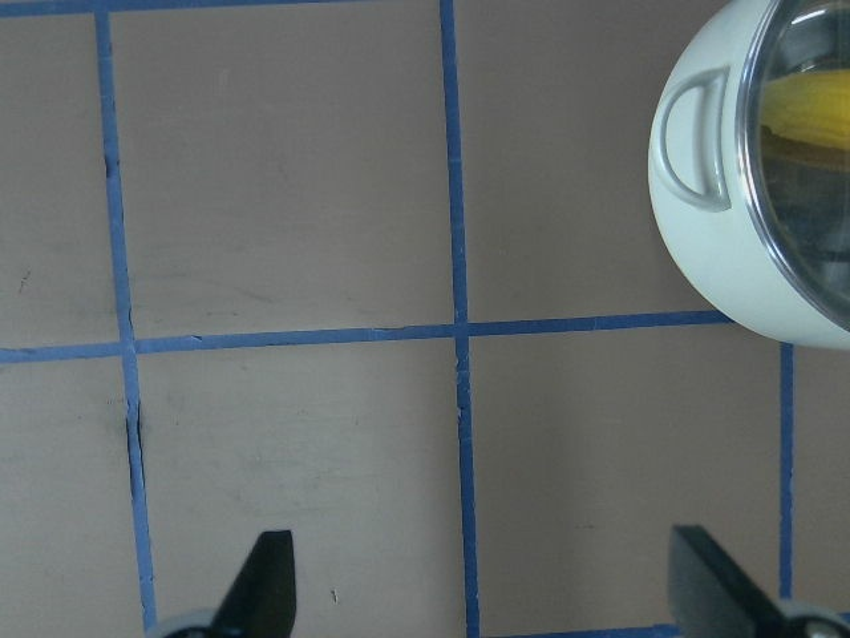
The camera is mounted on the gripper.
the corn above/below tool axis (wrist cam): up: 0.162 meters
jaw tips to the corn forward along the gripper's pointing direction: 0.214 meters
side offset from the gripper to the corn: right: 0.207 meters
